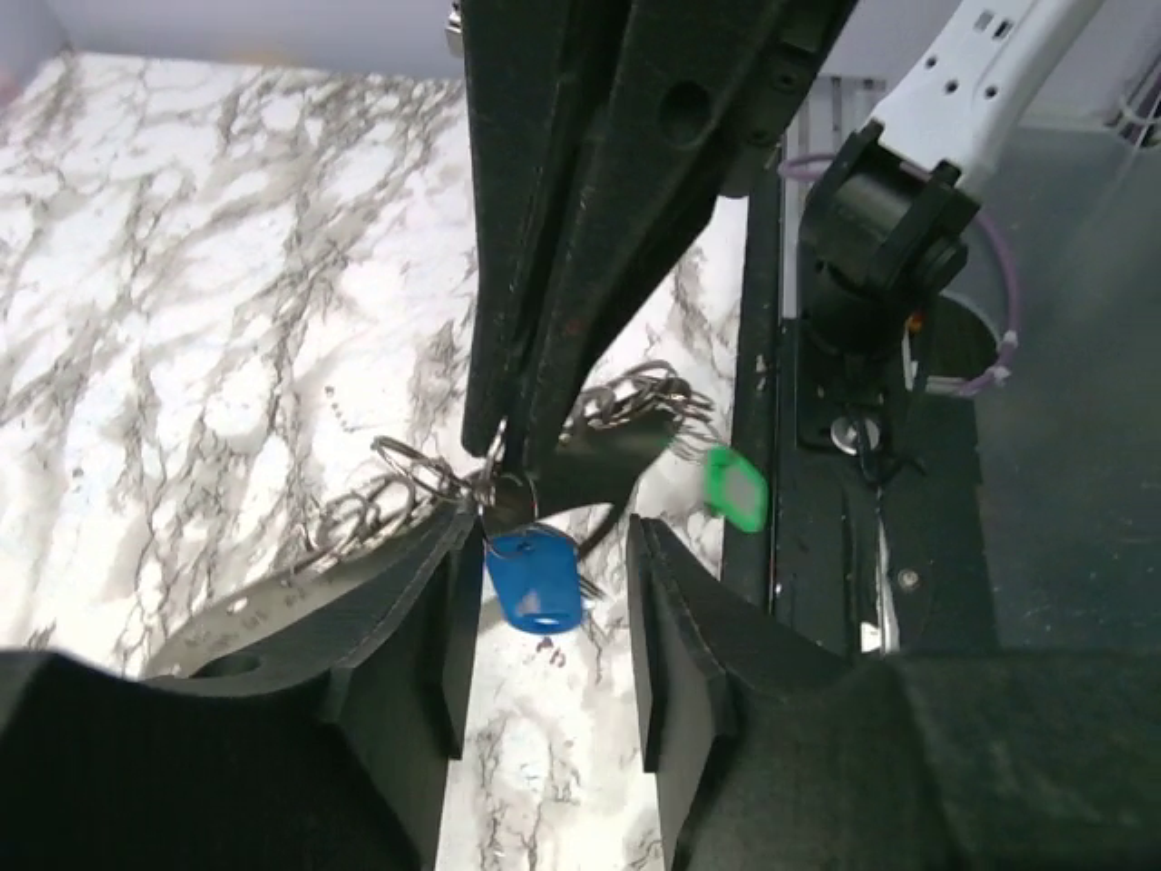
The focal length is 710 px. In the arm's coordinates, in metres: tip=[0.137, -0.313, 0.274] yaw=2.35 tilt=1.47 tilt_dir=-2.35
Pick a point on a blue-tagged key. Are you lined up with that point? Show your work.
Blue-tagged key: at (534, 570)
Where the gripper would land if lowered straight down: (561, 574)
Gap right in the image ≈ -0.007 m
Gap up in the image ≈ 0.001 m
Image right, in the arm's axes = (cos(yaw), sin(yaw)) = (cos(2.35), sin(2.35)) = (-0.703, 0.711)
Image up, in the arm's axes = (-sin(yaw), cos(yaw)) = (-0.711, -0.703)
Move = gap right × image right + gap up × image up = -0.007 × (-0.703, 0.711) + 0.001 × (-0.711, -0.703) = (0.004, -0.006) m
New position = tip + move = (0.137, -0.313) + (0.004, -0.006) = (0.141, -0.319) m
Distance to move = √(0.004² + (-0.006)²) = 0.007 m
Lined up (within 0.02 m)? 0.007 < 0.02, so yes
